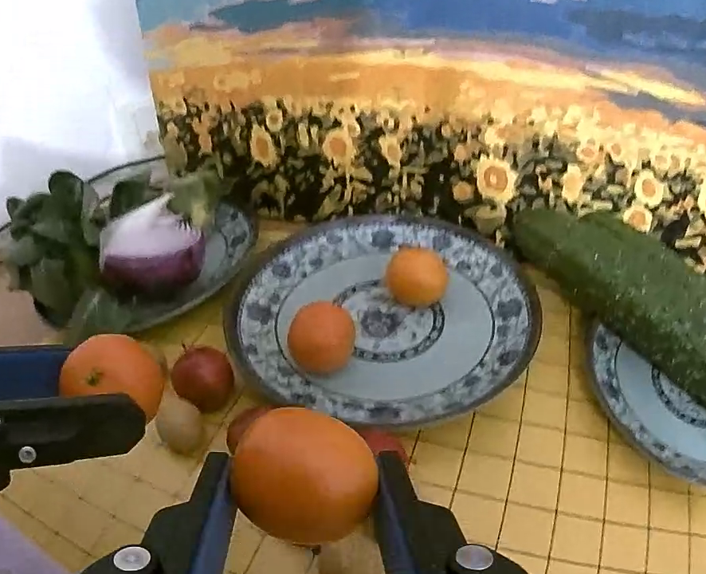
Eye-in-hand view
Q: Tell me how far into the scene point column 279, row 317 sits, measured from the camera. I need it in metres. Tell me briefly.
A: 0.286 metres from the camera.
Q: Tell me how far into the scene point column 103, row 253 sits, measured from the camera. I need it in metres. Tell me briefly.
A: 0.273 metres from the camera.
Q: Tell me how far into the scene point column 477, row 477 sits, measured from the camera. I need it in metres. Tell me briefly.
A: 0.204 metres from the camera.
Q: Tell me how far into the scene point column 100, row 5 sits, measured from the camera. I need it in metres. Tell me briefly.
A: 0.353 metres from the camera.
